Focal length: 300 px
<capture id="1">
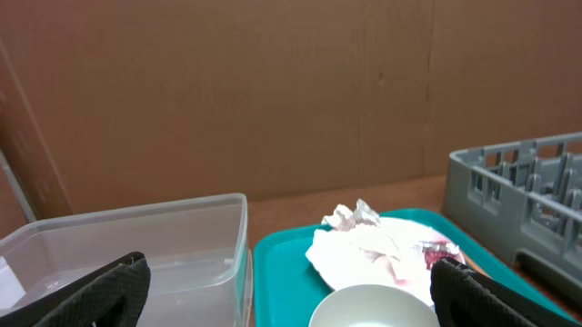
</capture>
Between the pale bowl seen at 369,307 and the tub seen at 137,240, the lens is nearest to the pale bowl.
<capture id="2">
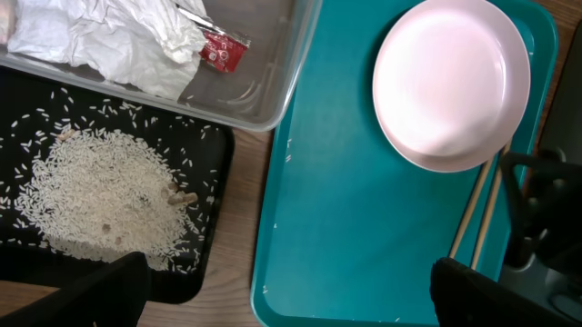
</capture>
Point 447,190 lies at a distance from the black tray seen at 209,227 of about 28 cm.
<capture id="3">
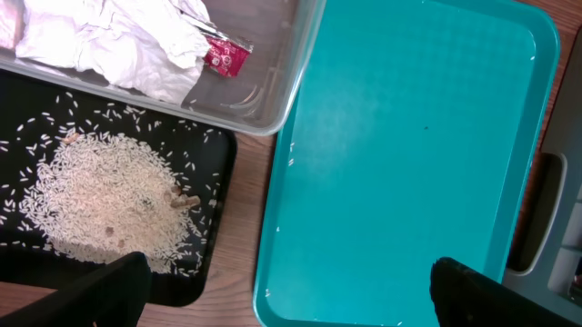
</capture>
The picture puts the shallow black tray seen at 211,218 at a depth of 32 cm.
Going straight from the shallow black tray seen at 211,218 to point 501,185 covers 35 cm.
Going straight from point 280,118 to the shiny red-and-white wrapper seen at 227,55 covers 9 cm.
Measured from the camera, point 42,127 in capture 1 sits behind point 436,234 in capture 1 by 17 cm.
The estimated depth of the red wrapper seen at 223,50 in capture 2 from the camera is 26 cm.
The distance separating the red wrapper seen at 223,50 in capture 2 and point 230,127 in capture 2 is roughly 8 cm.
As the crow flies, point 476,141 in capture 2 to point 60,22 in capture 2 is 43 cm.
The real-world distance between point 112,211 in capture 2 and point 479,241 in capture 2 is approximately 43 cm.
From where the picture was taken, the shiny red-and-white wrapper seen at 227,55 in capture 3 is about 27 cm away.
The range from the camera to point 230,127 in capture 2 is 31 cm.
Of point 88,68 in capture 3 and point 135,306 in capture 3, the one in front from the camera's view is point 135,306 in capture 3.
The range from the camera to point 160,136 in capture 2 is 30 cm.
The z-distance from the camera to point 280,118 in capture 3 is 22 cm.
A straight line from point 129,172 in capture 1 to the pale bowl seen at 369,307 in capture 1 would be 55 cm long.
